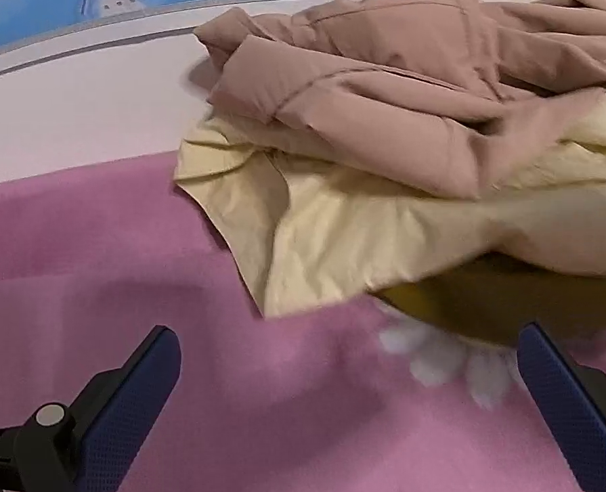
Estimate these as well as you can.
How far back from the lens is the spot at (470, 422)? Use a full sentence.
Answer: The distance from the camera to the spot at (470, 422) is 17.3cm.
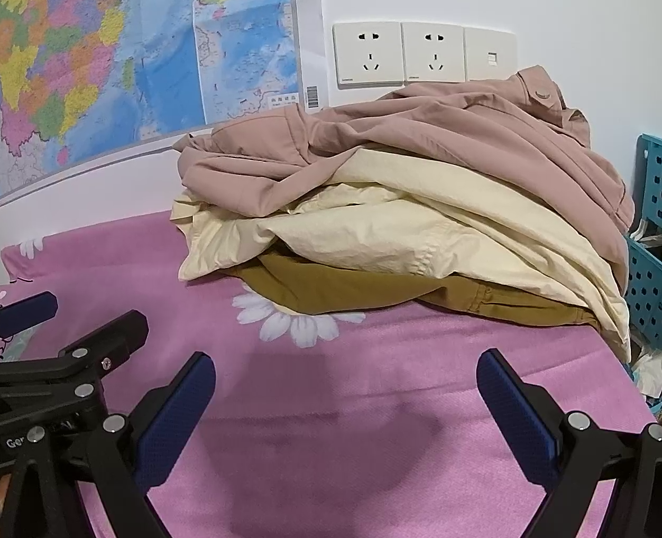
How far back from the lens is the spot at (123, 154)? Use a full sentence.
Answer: The distance from the camera to the spot at (123, 154) is 30.6cm.
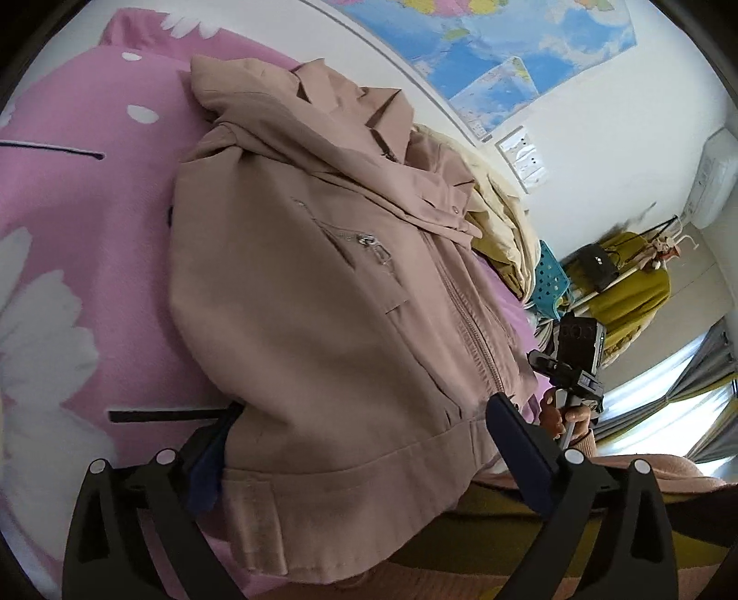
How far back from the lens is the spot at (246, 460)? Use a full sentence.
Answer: The distance from the camera to the spot at (246, 460) is 8.2cm.
